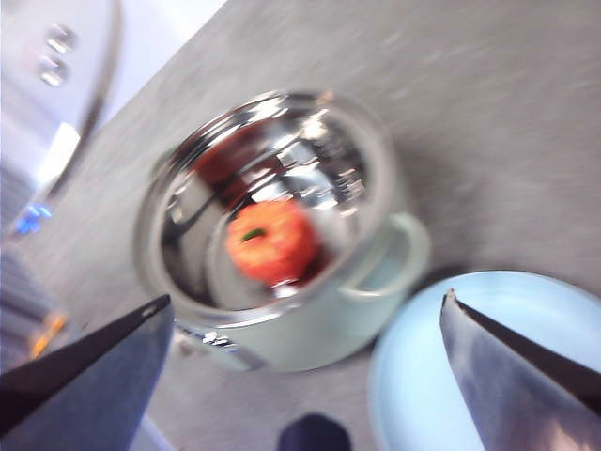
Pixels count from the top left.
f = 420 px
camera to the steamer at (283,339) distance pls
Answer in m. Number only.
0.313
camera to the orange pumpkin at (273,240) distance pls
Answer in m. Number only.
0.361
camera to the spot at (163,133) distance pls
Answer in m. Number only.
0.699
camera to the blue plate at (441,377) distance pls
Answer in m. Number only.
0.352
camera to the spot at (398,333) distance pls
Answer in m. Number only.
0.366
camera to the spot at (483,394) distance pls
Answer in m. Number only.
0.103
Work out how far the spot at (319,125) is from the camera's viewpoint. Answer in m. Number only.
0.400
